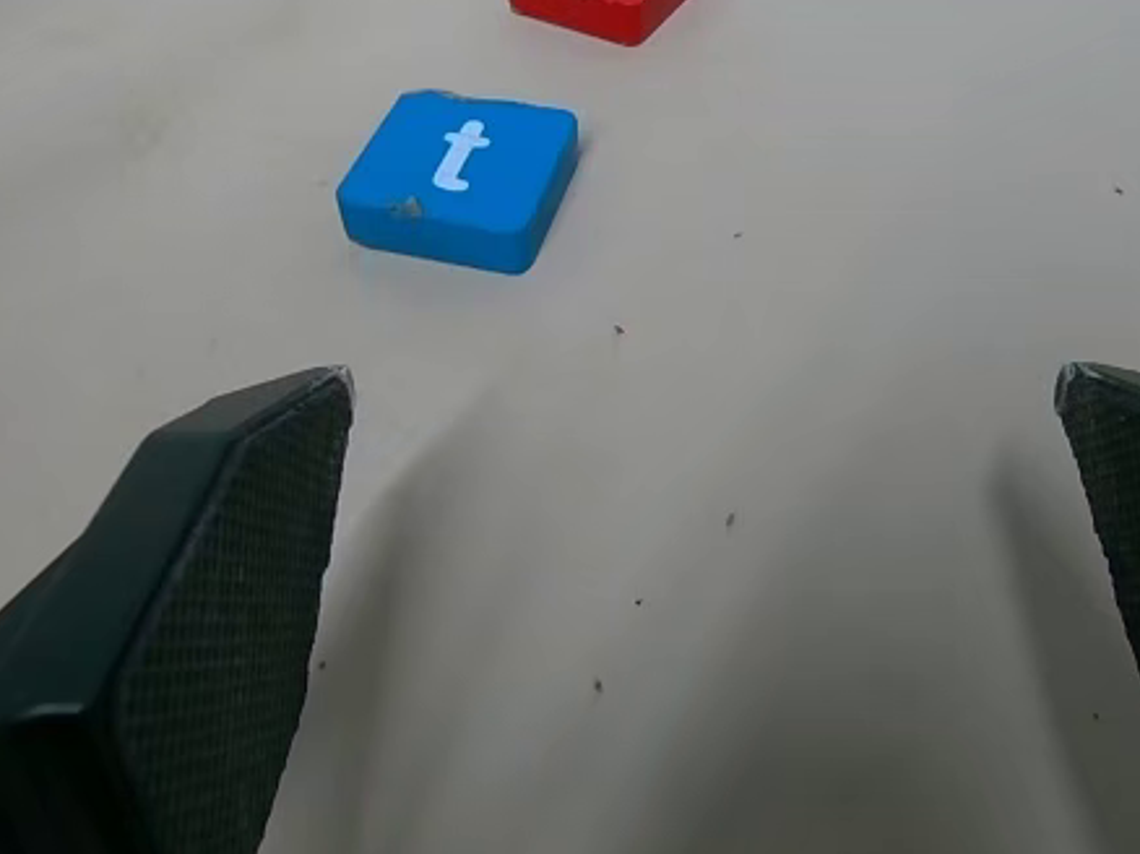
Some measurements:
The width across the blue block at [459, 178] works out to 3cm.
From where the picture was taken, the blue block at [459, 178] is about 15cm away.
